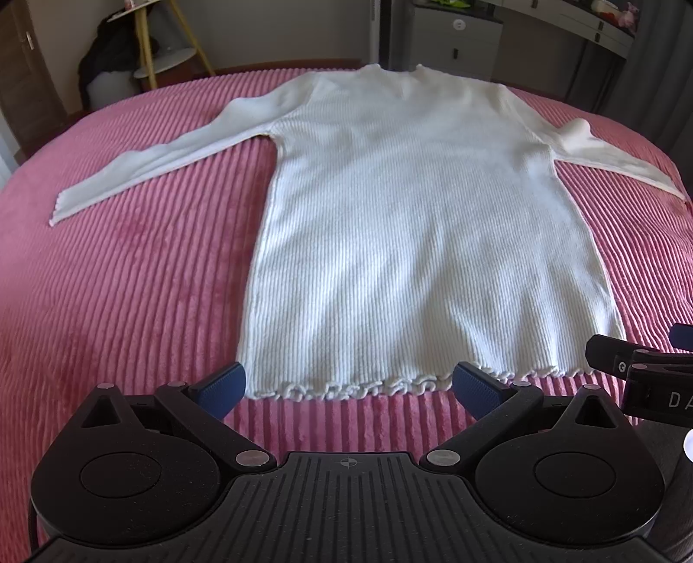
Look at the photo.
**Question:** how far the white sweater at pixel [416, 241] from pixel [453, 349]
(Unit: millimetres) Digits only.
**Answer:** 107

**Question:** How far is pixel [453, 349] from me, looking through this camera in millimetres? Digits only.
**Answer:** 243

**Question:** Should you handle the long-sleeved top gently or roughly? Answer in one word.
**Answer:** Gently

**Question:** How far is the white sweater at pixel [416, 241] from where the picture was taken in millimetres? Digits only.
**Answer:** 295

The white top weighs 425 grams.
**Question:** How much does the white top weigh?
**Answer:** 425 grams

**Question:** Report the depth value at pixel [304, 353]. (Unit: millimetres) Digits only.
**Answer:** 244

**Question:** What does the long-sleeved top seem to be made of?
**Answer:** It seems to be made of a soft, ribbed knit fabric.

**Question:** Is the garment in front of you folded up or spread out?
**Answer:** It is spread out flat with its sleeves stretched to the sides.

